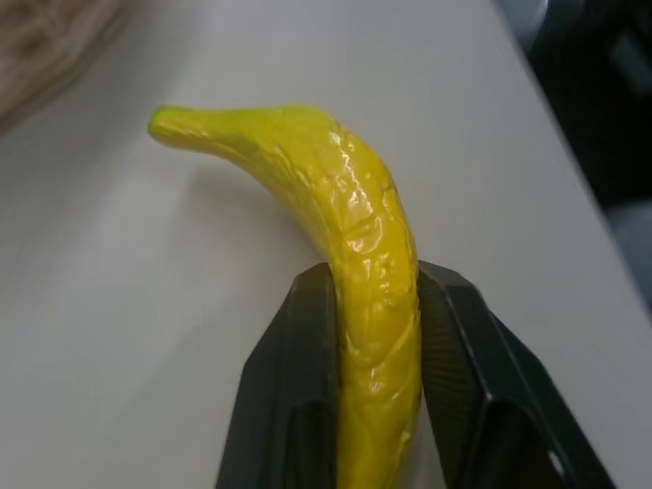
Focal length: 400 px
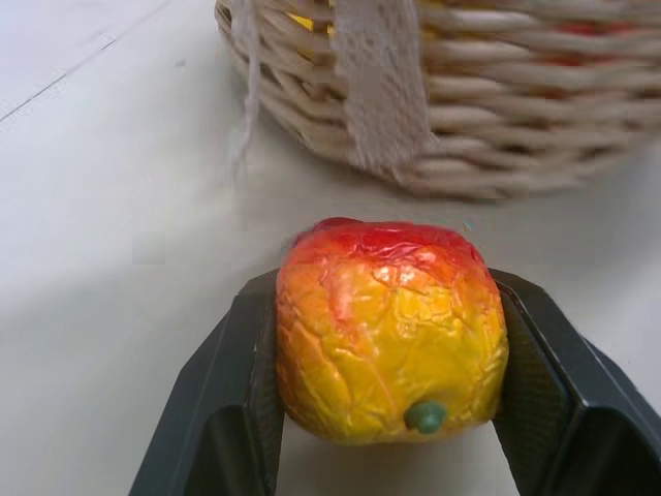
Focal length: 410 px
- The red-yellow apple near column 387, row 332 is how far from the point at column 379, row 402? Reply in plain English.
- The point at column 379, row 402 and the red-yellow apple near column 387, row 332 are 0.4 inches apart.
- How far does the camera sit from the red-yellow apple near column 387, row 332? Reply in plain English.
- From where the picture was taken, the red-yellow apple near column 387, row 332 is about 2.5 inches away.
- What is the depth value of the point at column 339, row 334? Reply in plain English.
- In this image, the depth of the point at column 339, row 334 is roughly 2.6 inches.
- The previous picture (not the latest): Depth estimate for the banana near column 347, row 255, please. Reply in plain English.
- In camera coordinates, the banana near column 347, row 255 has a depth of 3.3 inches.
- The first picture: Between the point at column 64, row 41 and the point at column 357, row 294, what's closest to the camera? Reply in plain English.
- Between the point at column 64, row 41 and the point at column 357, row 294, the lens is nearest to the point at column 357, row 294.
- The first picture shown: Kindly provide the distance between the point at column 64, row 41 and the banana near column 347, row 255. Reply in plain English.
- The 3D distance between the point at column 64, row 41 and the banana near column 347, row 255 comes to 4.6 inches.
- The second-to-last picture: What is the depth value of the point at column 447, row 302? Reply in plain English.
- The estimated depth of the point at column 447, row 302 from the camera is 2.8 inches.
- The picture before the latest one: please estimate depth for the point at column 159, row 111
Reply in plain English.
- In camera coordinates, the point at column 159, row 111 has a depth of 4.8 inches.
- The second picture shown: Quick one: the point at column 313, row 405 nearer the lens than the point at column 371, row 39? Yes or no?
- Yes.
